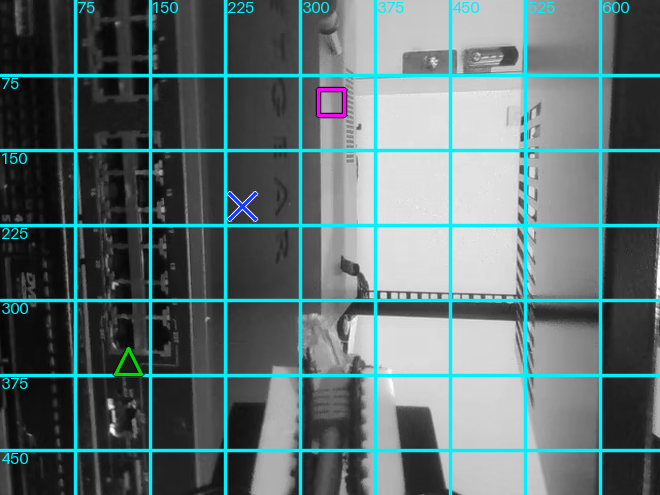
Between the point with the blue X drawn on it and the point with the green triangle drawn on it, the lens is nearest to the point with the green triangle drawn on it.
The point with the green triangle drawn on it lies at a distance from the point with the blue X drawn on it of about 86 mm.
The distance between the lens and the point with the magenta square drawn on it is 658 mm.
